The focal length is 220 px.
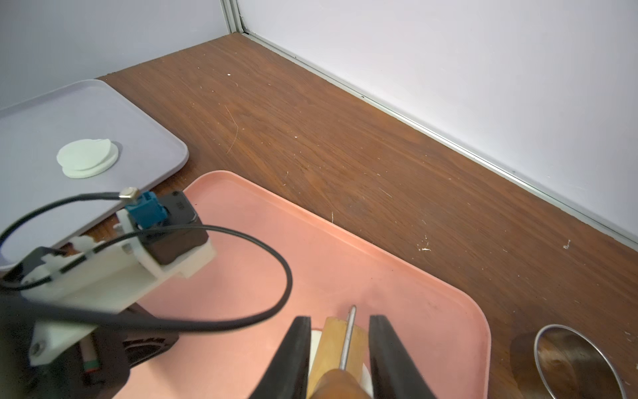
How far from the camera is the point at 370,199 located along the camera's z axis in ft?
1.035

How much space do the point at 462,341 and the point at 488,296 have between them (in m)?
0.061

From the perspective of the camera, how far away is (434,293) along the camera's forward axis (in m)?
0.249

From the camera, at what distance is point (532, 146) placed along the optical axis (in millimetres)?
343

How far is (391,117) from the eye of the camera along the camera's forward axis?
1.408 feet

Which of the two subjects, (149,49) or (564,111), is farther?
(149,49)

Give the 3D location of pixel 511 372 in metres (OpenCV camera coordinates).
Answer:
(0.175, 0.151, 0.214)

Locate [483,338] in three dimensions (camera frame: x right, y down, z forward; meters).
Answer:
(0.155, 0.127, 0.225)

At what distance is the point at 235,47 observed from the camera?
0.554 metres

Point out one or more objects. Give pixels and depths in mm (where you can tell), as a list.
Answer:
- tan wooden roller (336,345): 77 mm
- steel ring cutter (580,359)
- lavender tray (138,131): 359 mm

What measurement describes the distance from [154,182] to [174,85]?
0.245 metres

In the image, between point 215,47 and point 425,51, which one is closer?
point 425,51

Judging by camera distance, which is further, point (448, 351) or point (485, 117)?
point (485, 117)

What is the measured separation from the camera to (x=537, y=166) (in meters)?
0.351

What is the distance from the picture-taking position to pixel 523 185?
0.370 m

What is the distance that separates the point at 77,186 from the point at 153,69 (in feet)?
0.988

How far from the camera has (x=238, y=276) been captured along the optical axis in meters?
0.247

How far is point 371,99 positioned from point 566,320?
432 millimetres
